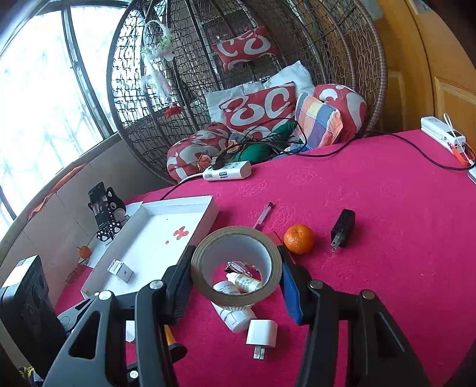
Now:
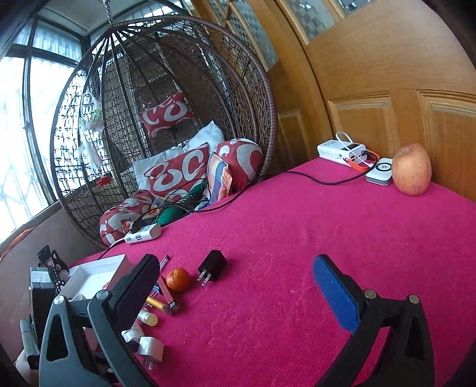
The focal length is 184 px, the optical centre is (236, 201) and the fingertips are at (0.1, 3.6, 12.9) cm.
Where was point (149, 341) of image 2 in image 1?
[264, 326]
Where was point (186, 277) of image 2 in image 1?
[311, 237]
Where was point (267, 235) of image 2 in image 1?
[391, 202]
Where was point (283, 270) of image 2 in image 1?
[414, 249]
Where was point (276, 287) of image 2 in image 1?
[409, 267]
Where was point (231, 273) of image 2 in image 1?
[360, 240]
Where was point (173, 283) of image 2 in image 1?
[297, 246]
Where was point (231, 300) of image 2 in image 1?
[366, 274]
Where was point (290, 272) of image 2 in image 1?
[420, 254]
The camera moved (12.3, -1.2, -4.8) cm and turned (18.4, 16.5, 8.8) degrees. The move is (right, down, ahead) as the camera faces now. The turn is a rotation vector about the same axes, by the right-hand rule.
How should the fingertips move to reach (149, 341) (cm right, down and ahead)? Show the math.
In image 1: (264, 326)
Lens distortion: too large to triangulate
Depth ~ 15.5 cm
Right of the camera ~ -10.6 cm
Down from the camera ~ 17.2 cm
Offset = (right, down, depth) - fingertips = (-10.6, 17.2, 15.5) - (0.1, 3.6, 12.9) = (-10.7, 13.6, 2.6) cm
Between the fingers? no
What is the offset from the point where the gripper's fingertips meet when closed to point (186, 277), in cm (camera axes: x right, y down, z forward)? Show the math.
In image 1: (311, 237)
Lens distortion: too large to triangulate
Depth ~ 25.8 cm
Right of the camera ~ -7.6 cm
Down from the camera ~ 11.7 cm
Offset = (right, down, depth) - fingertips = (-7.6, 11.7, 25.8) - (0.1, 3.6, 12.9) = (-7.7, 8.1, 12.9) cm
Between the fingers? no
